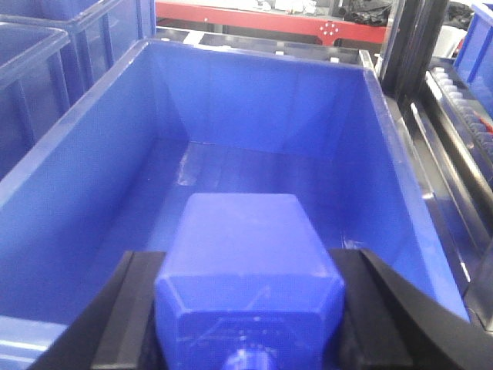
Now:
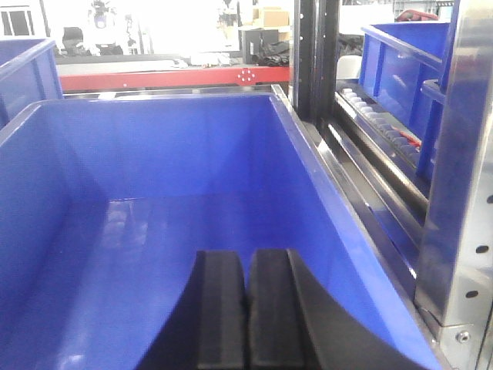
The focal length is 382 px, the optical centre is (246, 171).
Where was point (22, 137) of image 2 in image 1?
[131, 73]
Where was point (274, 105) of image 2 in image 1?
[367, 82]
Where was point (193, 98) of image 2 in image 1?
[287, 60]
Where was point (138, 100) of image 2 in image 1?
[233, 53]
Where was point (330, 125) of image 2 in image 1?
[412, 104]
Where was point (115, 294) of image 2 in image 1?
hidden
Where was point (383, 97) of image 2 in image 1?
[477, 85]
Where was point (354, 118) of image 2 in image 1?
[440, 100]
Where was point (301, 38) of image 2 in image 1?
[405, 7]
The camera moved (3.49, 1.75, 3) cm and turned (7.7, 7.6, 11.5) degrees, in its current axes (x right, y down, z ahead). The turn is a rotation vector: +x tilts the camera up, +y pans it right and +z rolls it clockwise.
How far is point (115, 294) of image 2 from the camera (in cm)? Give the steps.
In image 1: hidden, so can't triangulate
Depth ≈ 44.8 cm
